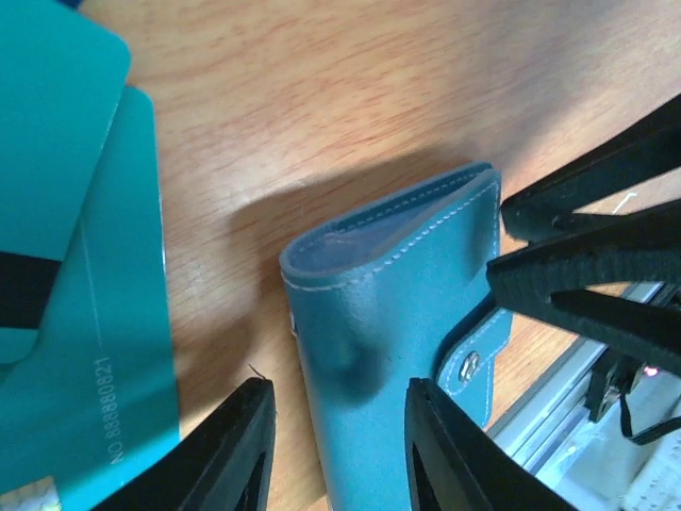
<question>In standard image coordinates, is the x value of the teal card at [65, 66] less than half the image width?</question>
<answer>yes</answer>
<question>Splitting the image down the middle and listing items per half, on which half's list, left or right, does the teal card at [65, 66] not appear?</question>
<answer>right</answer>
